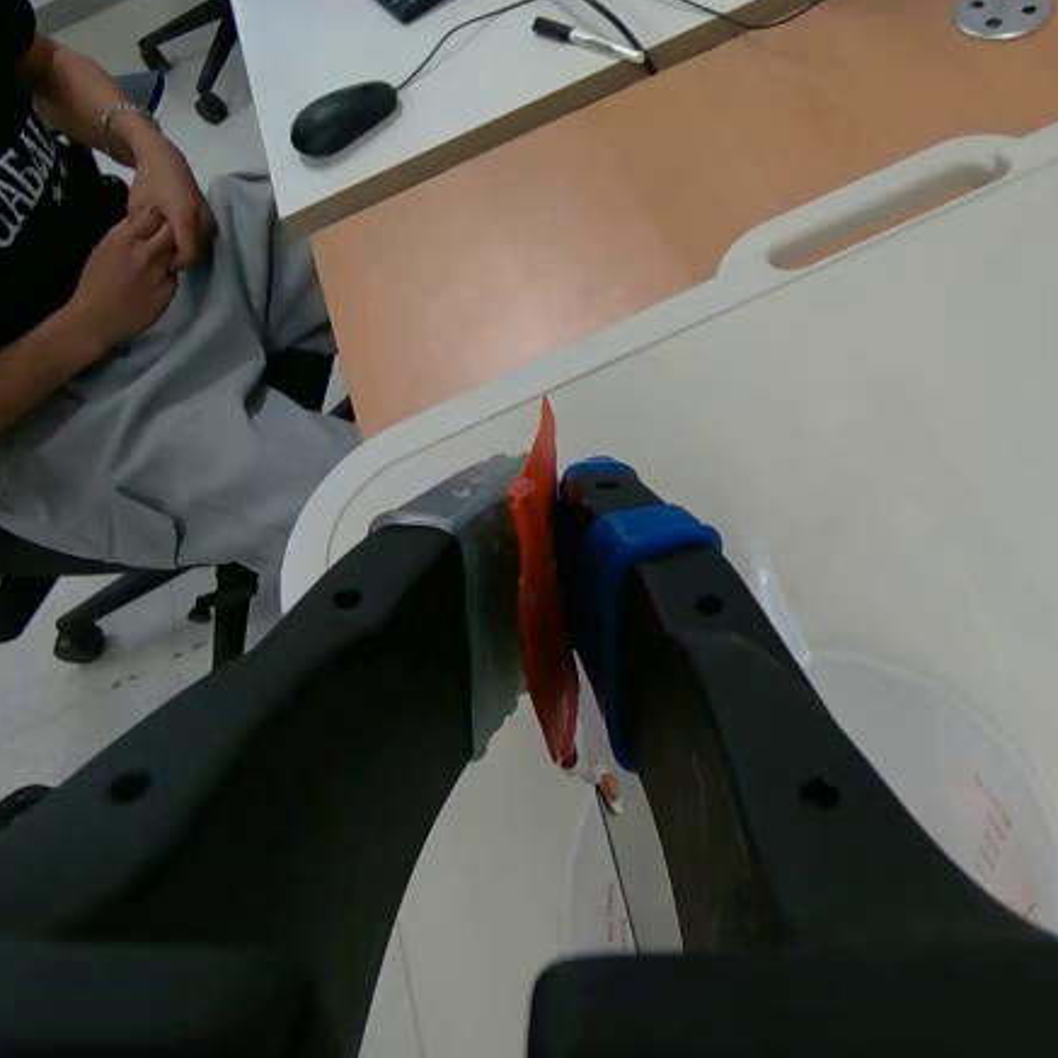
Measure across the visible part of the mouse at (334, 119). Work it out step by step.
Physical span ≈ 10.2 cm
Endpoints: (294, 147), (387, 85)
Apparent span = √((387 - 294)² + (147 - 85)²) = 112 px
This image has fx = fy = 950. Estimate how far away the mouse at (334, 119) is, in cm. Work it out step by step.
Depth = focal length · physical span / apparent span = 950 · 10.2 / 112 = 86.5 cm
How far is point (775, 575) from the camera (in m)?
0.310
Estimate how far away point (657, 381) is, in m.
0.359
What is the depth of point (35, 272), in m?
0.892
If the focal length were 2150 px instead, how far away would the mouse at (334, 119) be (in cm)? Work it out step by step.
Depth = focal length · physical span / apparent span = 2150 · 10.2 / 112 = 195.8 cm
